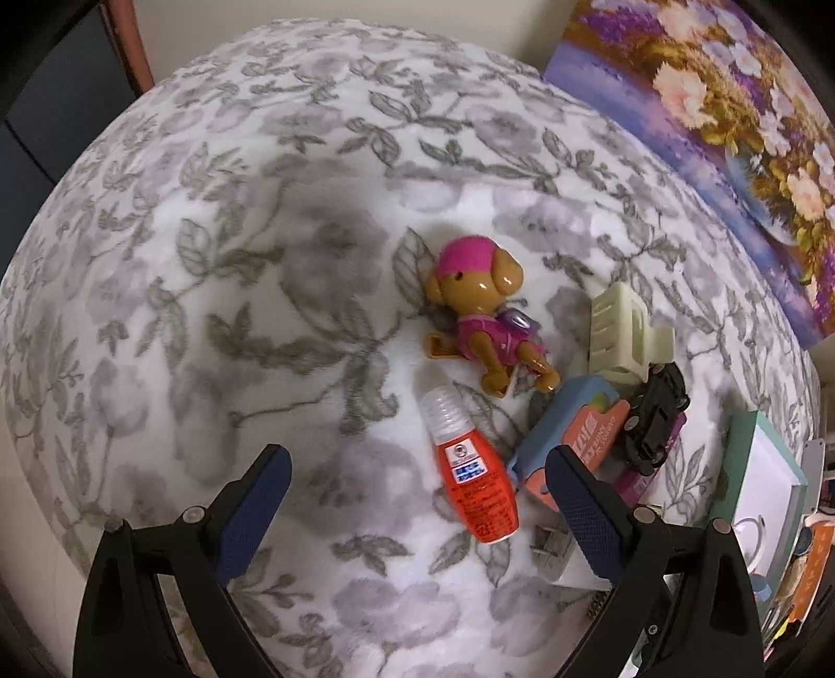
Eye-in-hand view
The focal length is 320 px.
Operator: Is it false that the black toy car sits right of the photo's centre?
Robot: No
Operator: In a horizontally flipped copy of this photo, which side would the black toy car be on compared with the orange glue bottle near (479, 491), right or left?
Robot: Left
